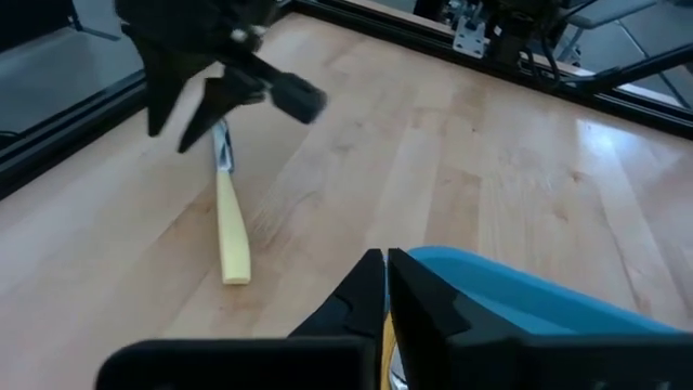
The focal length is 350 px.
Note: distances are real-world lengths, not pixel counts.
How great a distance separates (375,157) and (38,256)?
28.3 centimetres

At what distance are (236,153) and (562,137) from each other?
430mm

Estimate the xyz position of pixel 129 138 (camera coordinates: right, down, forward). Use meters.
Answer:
(-0.203, -0.056, 0.321)

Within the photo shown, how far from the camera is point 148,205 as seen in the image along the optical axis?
10.76 inches

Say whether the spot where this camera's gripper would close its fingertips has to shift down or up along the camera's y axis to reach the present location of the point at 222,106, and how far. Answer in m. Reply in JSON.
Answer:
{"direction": "up", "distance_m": 0.088}

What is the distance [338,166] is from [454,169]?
0.129m

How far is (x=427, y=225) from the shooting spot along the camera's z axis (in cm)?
31.5

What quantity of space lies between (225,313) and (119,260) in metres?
0.084

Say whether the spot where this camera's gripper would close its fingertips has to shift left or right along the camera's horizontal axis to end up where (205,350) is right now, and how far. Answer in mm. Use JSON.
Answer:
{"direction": "left", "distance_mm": 25}

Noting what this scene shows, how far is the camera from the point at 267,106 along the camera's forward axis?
1.303ft

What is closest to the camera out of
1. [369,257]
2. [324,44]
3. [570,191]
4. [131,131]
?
[369,257]

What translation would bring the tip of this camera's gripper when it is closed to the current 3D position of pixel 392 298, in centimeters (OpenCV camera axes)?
(0.2, 0.8, -1.4)

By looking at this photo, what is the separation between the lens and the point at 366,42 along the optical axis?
574 millimetres

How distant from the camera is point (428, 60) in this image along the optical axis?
1.880 ft

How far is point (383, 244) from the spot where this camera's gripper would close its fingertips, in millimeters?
184

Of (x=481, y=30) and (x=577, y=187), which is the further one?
(x=481, y=30)

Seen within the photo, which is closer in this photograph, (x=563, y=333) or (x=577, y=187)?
(x=563, y=333)

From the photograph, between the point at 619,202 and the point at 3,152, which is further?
the point at 619,202

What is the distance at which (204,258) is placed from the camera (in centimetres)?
25.1

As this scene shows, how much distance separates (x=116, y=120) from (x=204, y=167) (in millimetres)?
105

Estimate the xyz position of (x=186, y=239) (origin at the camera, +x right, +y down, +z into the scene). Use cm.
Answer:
(-12.1, 3.0, 25.9)

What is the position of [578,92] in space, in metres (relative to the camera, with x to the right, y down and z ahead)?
(0.371, -0.172, 0.561)

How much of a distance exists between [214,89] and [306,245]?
13.3 centimetres

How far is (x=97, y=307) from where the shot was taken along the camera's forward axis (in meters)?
0.214

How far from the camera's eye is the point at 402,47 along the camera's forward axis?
59.2cm

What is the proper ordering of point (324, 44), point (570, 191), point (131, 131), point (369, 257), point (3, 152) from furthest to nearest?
point (324, 44) → point (570, 191) → point (131, 131) → point (3, 152) → point (369, 257)

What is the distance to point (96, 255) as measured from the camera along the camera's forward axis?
0.237 m
